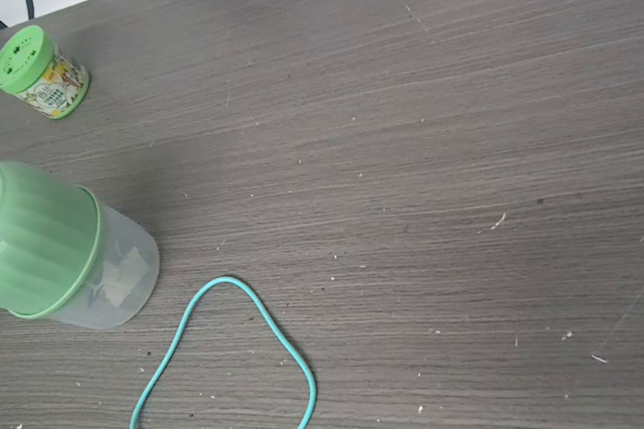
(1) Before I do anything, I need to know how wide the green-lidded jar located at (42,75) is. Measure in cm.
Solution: 5.9 cm wide.
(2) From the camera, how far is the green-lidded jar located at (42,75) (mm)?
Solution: 433 mm or so.
